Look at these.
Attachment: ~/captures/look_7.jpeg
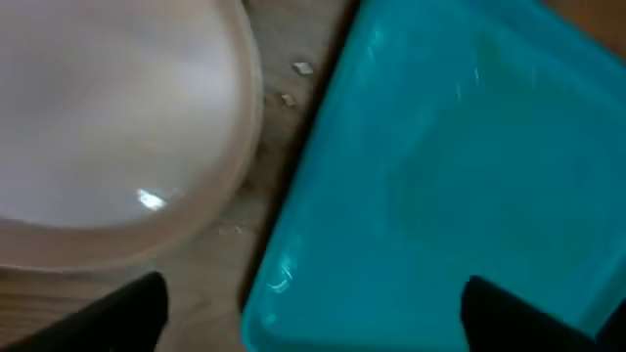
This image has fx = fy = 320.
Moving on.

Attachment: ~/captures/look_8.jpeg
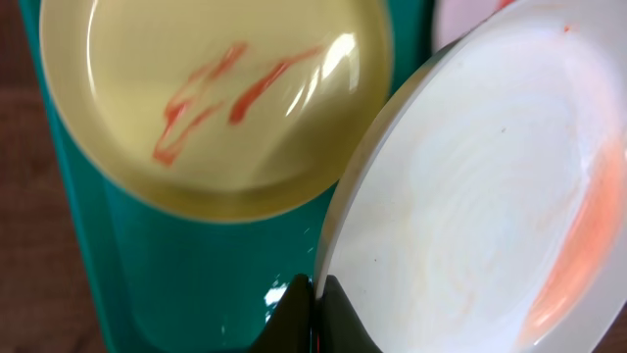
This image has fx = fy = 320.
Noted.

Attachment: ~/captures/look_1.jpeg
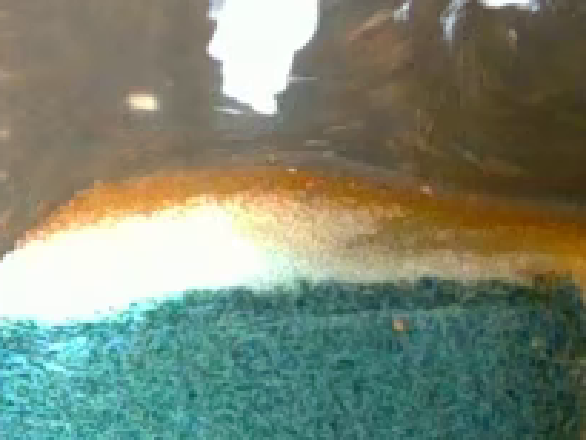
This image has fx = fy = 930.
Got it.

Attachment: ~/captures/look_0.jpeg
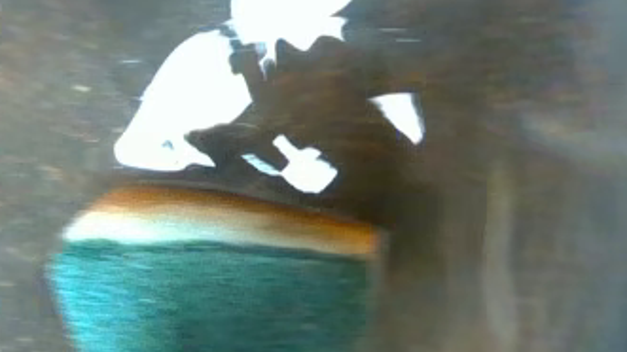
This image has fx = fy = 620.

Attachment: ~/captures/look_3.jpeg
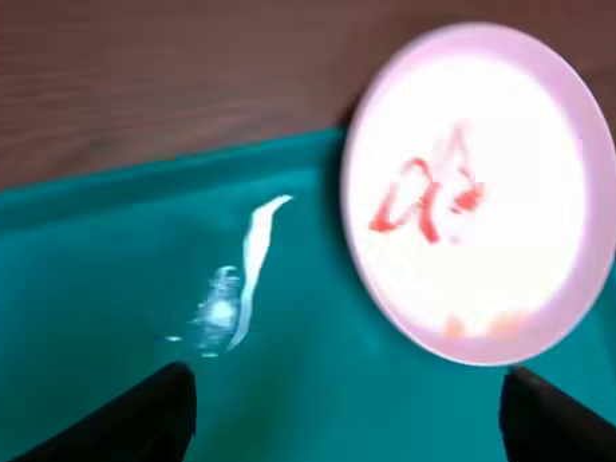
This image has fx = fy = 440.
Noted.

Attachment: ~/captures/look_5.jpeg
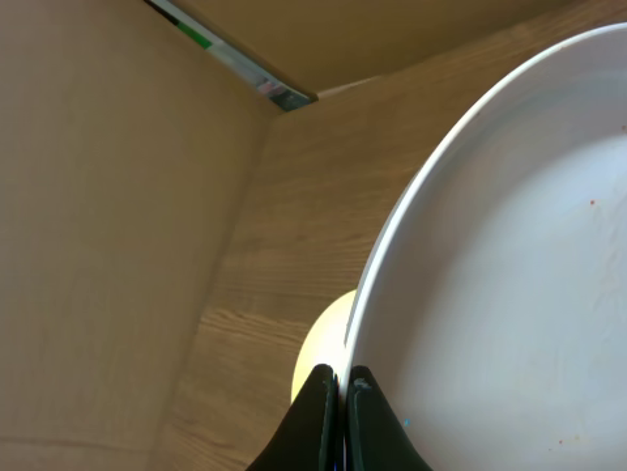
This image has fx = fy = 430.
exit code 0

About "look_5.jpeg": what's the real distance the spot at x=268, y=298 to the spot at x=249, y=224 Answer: about 17.3 cm
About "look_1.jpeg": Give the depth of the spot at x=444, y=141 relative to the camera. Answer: about 8.8 cm
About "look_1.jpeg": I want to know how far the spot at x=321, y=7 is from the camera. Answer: about 8.9 cm
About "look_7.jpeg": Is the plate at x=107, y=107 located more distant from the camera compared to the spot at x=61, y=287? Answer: nope
